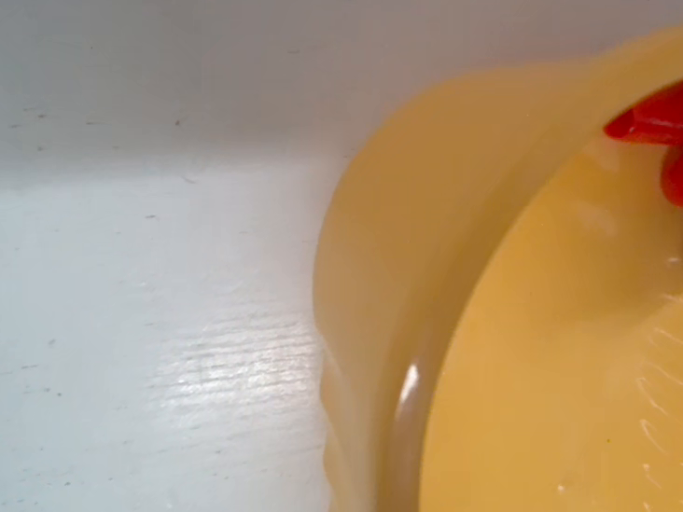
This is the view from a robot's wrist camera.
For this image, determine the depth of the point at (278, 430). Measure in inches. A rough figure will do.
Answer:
Its depth is about 7 inches.
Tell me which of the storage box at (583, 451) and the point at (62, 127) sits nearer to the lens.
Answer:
The point at (62, 127) is closer to the camera.
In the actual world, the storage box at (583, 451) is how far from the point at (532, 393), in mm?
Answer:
Somewhere around 29 millimeters.
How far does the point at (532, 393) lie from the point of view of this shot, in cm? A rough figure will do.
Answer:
Approximately 19 centimeters.
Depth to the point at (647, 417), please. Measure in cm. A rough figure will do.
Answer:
I'd say 20 centimeters.
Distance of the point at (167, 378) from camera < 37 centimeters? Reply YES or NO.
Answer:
YES
